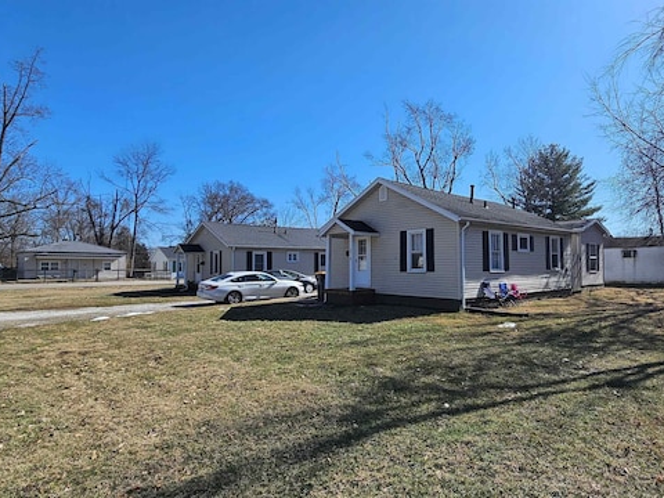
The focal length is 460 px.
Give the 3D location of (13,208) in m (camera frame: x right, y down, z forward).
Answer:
(-28.21, -3.61, 41.26)

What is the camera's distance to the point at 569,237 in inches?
785

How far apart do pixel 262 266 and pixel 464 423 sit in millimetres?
23451

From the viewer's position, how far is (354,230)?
1613 centimetres

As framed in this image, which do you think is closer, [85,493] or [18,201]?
[85,493]

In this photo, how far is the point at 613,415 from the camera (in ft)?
16.1

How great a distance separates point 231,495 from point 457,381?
3.78 metres

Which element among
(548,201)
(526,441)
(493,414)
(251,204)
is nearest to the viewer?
(526,441)

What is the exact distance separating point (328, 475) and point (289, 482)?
1.04ft

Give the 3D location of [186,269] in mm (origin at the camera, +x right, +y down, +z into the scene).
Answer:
(-9464, 1306, 30088)

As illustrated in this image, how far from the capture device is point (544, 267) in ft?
58.9

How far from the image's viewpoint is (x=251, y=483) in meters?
3.60

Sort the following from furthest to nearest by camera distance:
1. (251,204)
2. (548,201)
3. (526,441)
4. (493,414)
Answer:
1. (251,204)
2. (548,201)
3. (493,414)
4. (526,441)

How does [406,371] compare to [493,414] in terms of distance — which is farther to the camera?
[406,371]

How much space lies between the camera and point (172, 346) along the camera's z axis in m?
9.28

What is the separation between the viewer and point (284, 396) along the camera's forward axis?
19.0 ft

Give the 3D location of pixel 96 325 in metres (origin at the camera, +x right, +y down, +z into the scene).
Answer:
(-6.35, 2.07, 12.53)

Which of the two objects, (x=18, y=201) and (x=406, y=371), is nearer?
(x=406, y=371)

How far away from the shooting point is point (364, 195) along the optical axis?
17.1 m

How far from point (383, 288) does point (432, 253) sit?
235cm

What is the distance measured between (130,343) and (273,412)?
575 cm

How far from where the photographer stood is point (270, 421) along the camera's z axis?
496cm

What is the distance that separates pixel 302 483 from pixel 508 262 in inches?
551
